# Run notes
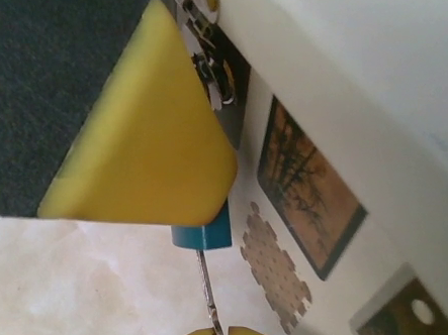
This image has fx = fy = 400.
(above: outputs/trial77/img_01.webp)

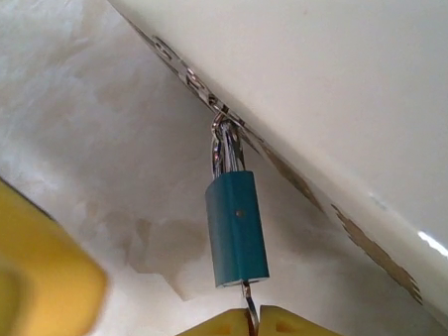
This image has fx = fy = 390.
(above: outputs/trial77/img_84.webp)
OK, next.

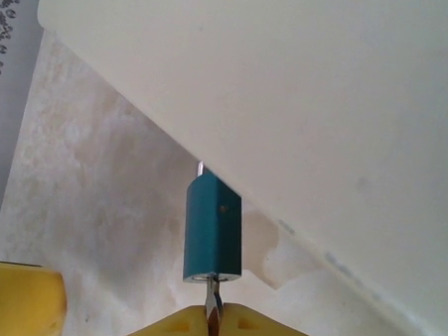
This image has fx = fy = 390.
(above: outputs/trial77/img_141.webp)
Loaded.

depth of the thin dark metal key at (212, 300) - 8.7 cm
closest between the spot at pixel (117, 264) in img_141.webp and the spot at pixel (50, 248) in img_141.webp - The spot at pixel (117, 264) in img_141.webp
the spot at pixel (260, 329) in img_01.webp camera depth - 15.2 cm
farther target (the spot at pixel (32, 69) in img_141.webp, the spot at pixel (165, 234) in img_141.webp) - The spot at pixel (32, 69) in img_141.webp
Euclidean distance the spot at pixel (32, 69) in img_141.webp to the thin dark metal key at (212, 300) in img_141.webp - 66.4 cm
